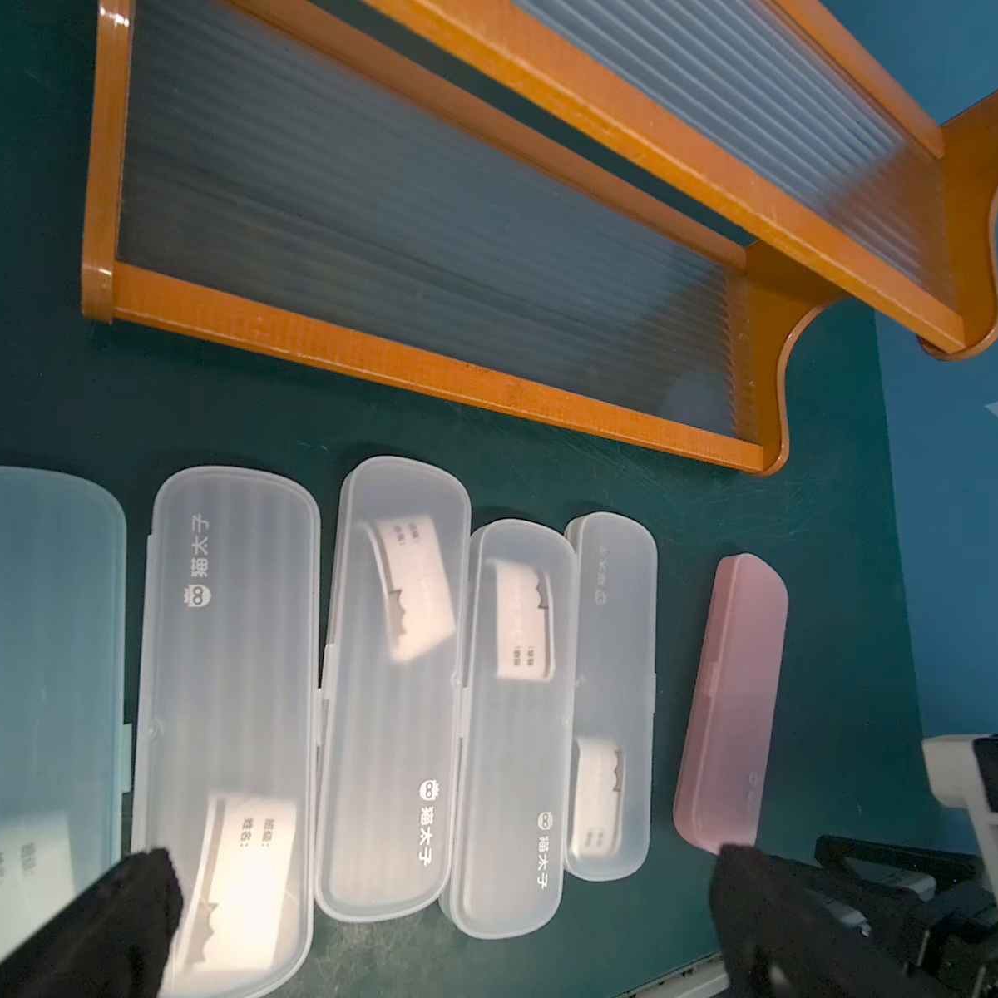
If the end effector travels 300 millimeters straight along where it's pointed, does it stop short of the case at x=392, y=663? no
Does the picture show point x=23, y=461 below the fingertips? no
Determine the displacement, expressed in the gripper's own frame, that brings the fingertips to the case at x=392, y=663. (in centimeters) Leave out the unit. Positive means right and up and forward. (-2.8, -9.8, 16.2)
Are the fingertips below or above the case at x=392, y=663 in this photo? below
